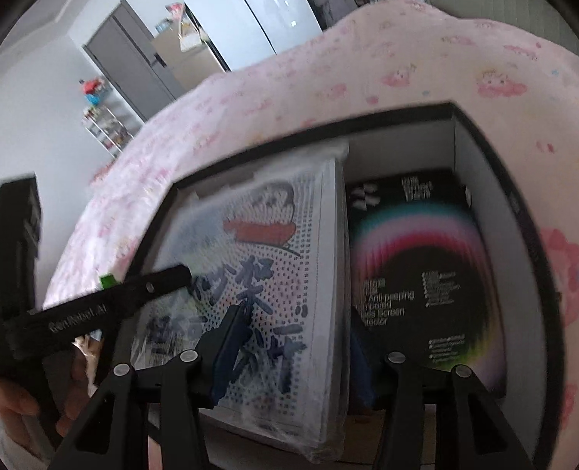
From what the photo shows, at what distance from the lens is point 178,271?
0.155 metres

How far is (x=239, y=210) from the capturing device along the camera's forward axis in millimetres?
186

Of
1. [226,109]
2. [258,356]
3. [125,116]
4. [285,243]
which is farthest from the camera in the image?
[125,116]

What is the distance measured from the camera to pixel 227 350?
0.082 m

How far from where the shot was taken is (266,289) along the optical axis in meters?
0.132

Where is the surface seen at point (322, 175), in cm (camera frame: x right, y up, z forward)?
(2.4, 4.4, 16.8)

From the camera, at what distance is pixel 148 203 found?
1.611ft

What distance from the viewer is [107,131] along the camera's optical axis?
1842 mm

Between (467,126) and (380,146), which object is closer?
(467,126)

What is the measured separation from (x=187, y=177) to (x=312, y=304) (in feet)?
0.681

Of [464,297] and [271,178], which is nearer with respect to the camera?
[464,297]

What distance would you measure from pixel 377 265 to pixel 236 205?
0.389 ft

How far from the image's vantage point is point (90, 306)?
7.9 centimetres

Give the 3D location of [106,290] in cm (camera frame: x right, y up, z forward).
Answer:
(-9.0, -2.5, 8.9)

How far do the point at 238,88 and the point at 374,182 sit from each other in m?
0.717

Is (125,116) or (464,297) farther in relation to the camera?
(125,116)

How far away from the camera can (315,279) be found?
12.4 centimetres

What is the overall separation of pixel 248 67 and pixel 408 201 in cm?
100.4

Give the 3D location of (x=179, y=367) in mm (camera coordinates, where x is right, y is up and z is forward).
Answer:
(-37, -44, 65)

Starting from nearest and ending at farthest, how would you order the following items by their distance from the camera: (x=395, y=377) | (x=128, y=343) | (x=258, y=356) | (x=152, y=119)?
1. (x=395, y=377)
2. (x=258, y=356)
3. (x=128, y=343)
4. (x=152, y=119)

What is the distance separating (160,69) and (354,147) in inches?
109.45

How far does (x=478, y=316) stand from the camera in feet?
0.337
